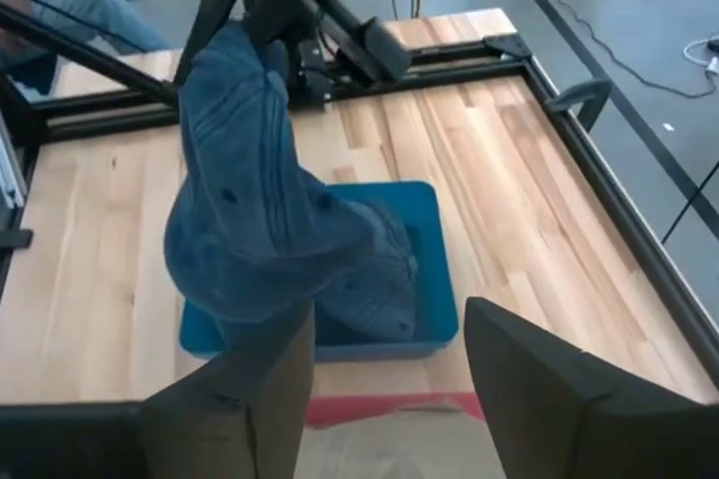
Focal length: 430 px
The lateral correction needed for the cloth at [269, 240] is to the left.
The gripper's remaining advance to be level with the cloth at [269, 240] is 5 in.
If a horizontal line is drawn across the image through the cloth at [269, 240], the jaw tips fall below it.
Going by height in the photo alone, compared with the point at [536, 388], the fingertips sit higher.
